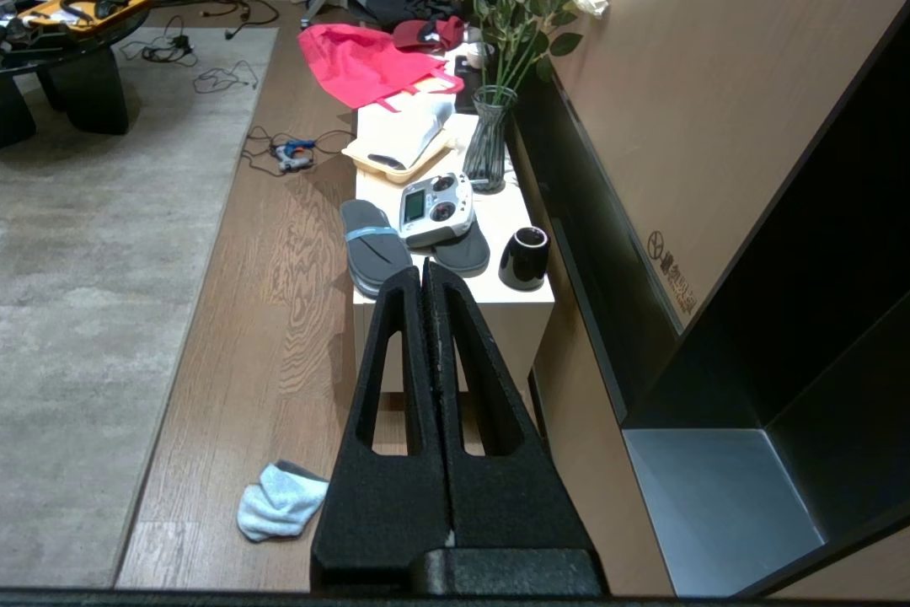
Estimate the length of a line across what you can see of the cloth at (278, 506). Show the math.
True span ~ 17.0 cm
Edge pixels: (260, 541), (299, 466)
Span in pixels = sqrt((299 - 260)**2 + (541 - 466)**2) = 85 px
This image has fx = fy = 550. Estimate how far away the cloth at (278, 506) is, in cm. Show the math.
Depth = focal length * true span / span in pixels = 550 * 17.0 / 85 = 110.0 cm
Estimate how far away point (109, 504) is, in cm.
114.0
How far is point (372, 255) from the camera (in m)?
1.04
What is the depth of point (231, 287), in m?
1.58
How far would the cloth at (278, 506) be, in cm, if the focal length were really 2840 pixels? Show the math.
Depth = focal length * true span / span in pixels = 2840 * 17.0 / 85 = 568.0 cm
